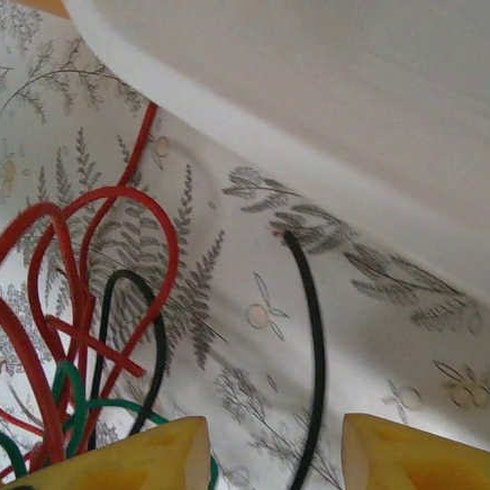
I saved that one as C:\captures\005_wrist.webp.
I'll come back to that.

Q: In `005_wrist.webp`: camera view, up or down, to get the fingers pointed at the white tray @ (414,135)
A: up
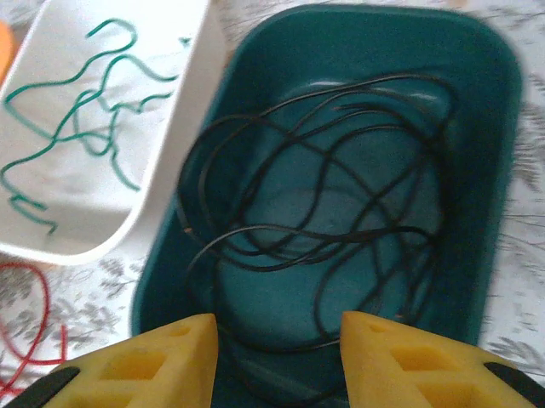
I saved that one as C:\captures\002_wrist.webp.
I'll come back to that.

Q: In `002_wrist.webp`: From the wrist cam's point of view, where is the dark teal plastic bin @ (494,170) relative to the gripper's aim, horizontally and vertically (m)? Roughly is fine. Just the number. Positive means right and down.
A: +0.10, -0.02
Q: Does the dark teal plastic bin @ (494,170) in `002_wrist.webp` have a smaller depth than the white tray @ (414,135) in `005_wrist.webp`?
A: No
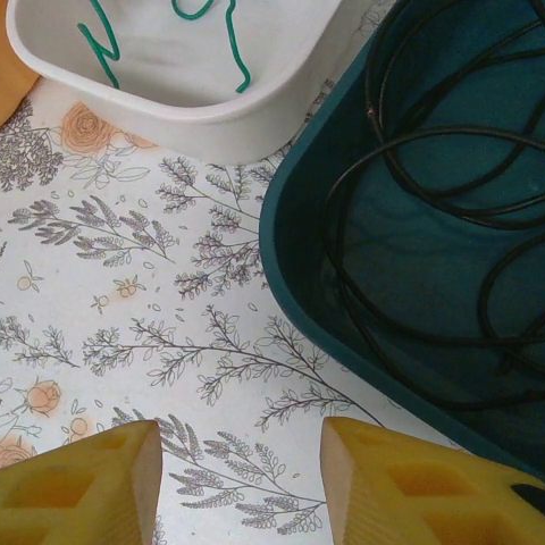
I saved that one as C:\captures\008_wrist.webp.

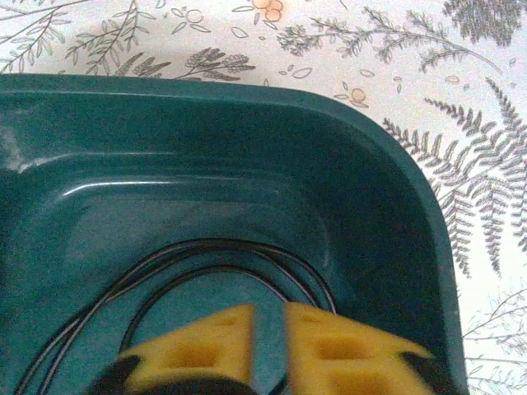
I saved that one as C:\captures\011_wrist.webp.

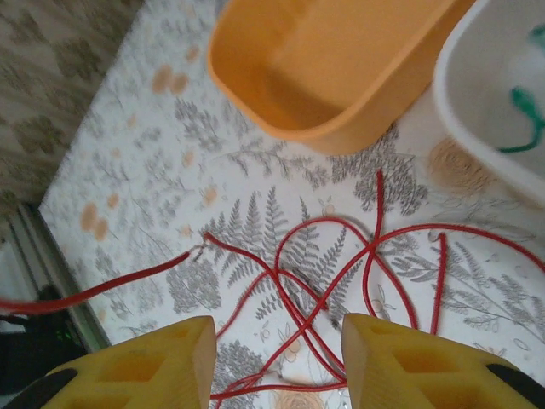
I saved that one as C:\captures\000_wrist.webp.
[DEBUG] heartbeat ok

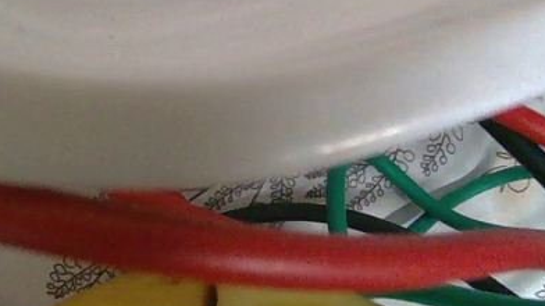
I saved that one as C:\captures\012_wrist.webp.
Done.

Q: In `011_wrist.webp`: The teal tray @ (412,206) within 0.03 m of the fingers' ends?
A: No
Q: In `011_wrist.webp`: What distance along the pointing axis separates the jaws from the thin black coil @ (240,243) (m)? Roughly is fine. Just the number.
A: 0.05
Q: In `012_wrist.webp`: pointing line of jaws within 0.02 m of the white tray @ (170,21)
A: No
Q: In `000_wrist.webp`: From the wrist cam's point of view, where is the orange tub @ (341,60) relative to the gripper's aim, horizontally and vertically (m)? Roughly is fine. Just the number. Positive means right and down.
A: +0.05, -0.06
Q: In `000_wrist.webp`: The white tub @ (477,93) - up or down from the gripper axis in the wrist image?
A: up
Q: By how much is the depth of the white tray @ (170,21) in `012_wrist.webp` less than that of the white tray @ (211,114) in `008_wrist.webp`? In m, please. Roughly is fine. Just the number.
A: 0.08
